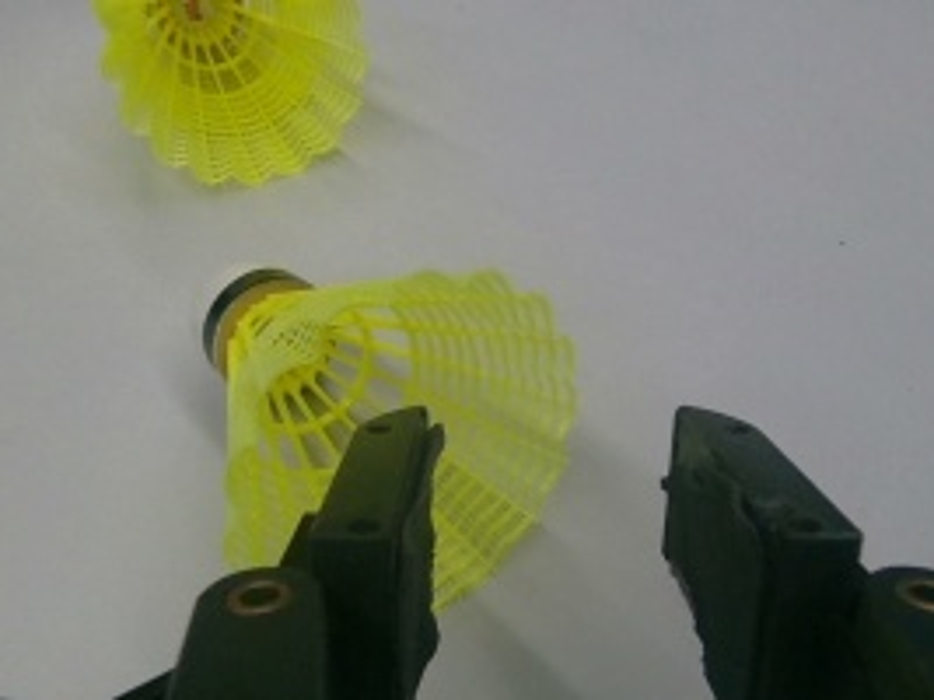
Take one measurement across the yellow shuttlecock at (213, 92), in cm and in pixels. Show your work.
Real size ≈ 6.0 cm
Opposite edges: (124, 92), (358, 92)
Apparent size = 358 − 124 = 234 px
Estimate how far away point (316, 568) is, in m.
0.071
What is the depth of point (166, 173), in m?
0.213
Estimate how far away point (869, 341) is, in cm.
18.2
